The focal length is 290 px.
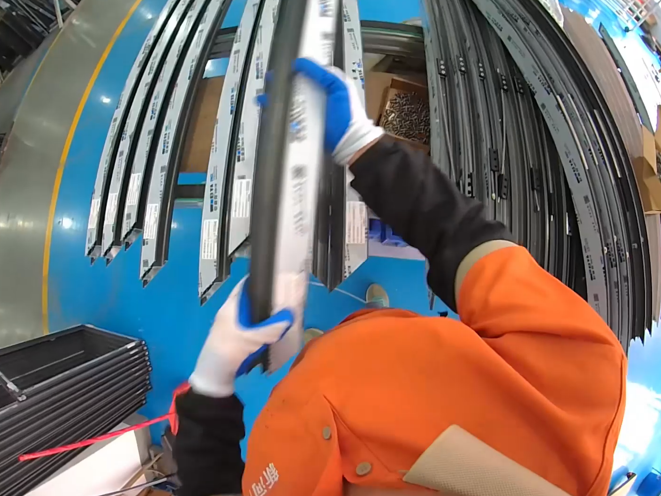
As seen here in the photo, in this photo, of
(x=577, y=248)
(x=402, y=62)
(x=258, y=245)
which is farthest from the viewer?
(x=402, y=62)

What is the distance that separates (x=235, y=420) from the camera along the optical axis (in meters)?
0.276

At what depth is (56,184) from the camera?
1.464 meters

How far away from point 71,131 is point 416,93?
276.9cm

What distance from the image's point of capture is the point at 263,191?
0.351m

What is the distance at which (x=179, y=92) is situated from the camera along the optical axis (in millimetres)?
518

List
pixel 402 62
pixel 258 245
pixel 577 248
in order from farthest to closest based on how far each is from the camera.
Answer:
pixel 402 62 > pixel 577 248 > pixel 258 245

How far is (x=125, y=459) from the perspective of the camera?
40.16 inches

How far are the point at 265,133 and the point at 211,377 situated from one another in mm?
311

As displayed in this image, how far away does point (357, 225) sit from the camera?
18.46 inches

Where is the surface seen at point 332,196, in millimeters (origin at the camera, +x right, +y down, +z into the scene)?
(4, -94, 521)

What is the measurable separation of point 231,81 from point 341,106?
349 mm

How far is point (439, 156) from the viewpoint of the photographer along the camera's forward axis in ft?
1.509

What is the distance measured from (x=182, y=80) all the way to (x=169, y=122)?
11.6 cm

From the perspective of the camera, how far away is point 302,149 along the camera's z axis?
1.016 ft

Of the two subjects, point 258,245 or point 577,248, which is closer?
point 258,245

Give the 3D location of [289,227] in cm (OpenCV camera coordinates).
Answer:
(-4.5, -2.3, 31.7)

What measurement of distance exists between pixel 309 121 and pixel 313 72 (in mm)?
62

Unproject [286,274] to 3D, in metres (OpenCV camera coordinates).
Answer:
(-0.049, 0.030, 0.321)

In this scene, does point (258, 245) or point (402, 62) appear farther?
point (402, 62)

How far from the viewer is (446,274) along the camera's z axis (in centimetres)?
29.6

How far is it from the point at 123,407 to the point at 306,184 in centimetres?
166.1
